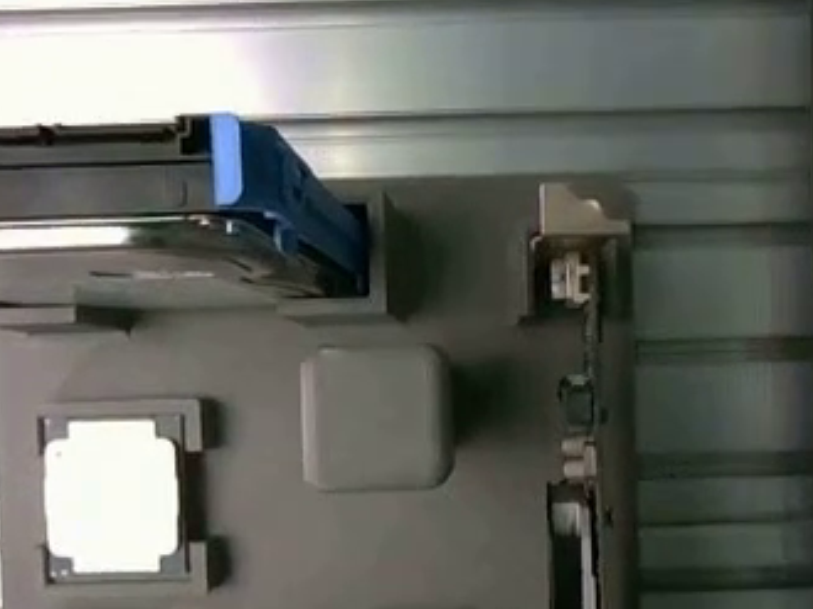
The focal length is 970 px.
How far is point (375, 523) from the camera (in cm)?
33.0
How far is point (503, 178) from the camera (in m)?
0.329
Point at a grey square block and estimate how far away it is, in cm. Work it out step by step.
Location: (373, 403)
Endpoints: (301, 422), (449, 416)
Size in the image = sqrt((449 - 301)**2 + (422 - 416)**2) = 148 px
True size ~ 2.9 cm
Distance from the camera = focal length * true size / size in the image = 970 * 2.9 / 148 = 19.0 cm
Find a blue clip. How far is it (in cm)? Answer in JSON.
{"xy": [264, 181], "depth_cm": 17.8}
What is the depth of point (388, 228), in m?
0.295
